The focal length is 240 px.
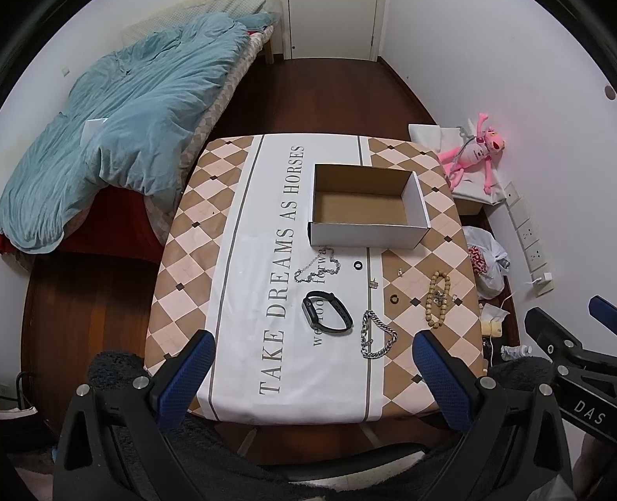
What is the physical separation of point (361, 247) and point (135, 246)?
2.079ft

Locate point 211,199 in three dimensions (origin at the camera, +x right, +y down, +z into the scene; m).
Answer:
(-0.192, -0.102, 0.444)

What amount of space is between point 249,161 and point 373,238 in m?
0.32

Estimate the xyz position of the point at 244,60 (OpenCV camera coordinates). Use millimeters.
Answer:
(-326, -961, 902)

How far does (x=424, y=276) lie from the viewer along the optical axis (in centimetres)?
36.7

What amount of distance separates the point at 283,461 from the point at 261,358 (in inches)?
22.92

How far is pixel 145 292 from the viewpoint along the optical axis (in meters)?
0.82

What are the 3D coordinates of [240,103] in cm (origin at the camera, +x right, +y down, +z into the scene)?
(-47.8, -103.6, 141.0)

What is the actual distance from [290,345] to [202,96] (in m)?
0.68

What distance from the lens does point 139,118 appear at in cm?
38.1

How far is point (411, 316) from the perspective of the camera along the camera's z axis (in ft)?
1.11

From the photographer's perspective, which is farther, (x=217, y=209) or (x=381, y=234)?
(x=217, y=209)

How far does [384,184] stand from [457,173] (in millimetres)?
629

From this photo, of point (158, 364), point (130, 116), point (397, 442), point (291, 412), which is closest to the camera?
point (291, 412)

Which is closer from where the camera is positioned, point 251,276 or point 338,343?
point 338,343

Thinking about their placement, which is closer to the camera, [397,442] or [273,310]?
[273,310]

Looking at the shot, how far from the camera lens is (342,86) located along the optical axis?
4.958 feet

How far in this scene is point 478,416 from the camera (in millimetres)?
46

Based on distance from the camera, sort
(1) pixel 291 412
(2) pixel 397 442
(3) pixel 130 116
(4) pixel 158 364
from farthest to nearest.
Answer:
(2) pixel 397 442, (3) pixel 130 116, (4) pixel 158 364, (1) pixel 291 412

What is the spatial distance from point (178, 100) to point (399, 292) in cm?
65.9

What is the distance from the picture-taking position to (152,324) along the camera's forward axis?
0.33 metres

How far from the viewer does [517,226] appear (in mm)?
662

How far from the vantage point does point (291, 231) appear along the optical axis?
407 mm
